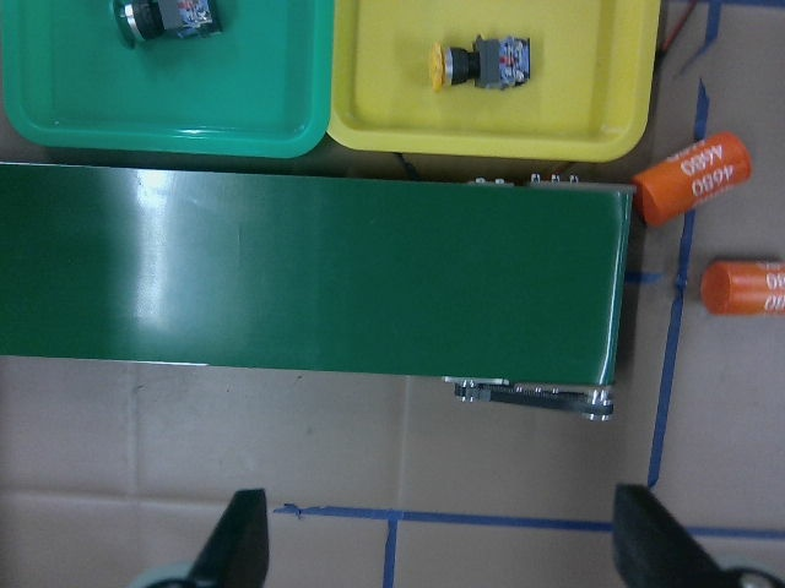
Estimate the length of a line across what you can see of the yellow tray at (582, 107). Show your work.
Real size: about 25.1 cm
Edges: (334, 67), (650, 82)
Size in the image = sqrt((650 - 334)^2 + (82 - 67)^2) = 316 px
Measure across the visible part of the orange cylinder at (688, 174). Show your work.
Real size: about 4.4 cm
Edges: (677, 153), (703, 202)
Size in the image = sqrt((703 - 677)^2 + (202 - 153)^2) = 55 px
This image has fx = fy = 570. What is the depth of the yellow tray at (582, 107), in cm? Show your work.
Distance from the camera = focal length * real size / size in the image = 570 * 25.1 / 316 = 45.3 cm
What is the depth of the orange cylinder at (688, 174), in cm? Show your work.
Distance from the camera = focal length * real size / size in the image = 570 * 4.4 / 55 = 45.6 cm
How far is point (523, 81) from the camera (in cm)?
44.9
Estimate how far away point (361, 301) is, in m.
0.43
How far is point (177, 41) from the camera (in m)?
0.47
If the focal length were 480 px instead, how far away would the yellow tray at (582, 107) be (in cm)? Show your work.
Distance from the camera = focal length * real size / size in the image = 480 * 25.1 / 316 = 38.1 cm
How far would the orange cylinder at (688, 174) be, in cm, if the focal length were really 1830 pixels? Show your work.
Distance from the camera = focal length * real size / size in the image = 1830 * 4.4 / 55 = 146.4 cm
